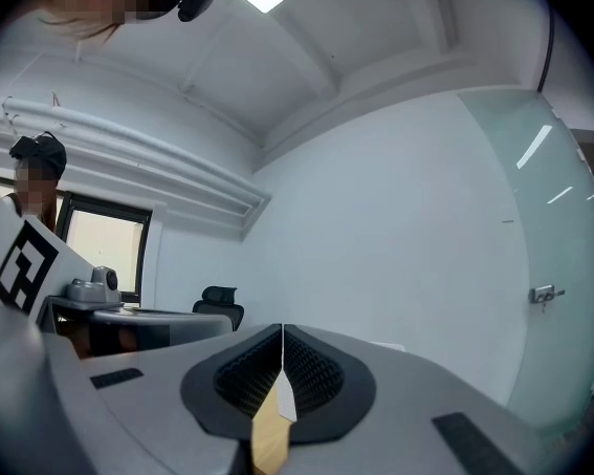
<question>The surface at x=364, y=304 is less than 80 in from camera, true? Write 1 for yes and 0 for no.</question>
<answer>1</answer>
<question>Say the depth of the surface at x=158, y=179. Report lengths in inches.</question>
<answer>Estimated at 44.5 in.</answer>
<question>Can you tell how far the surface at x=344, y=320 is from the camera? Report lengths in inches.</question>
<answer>I'd estimate 39.6 in.</answer>
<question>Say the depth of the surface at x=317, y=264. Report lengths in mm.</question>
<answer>About 1215 mm from the camera.</answer>
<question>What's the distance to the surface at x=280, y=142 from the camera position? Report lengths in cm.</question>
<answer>It's roughly 195.6 cm from the lens.</answer>
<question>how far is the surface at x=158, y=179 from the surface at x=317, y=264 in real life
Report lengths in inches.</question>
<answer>Approximately 64.3 in.</answer>
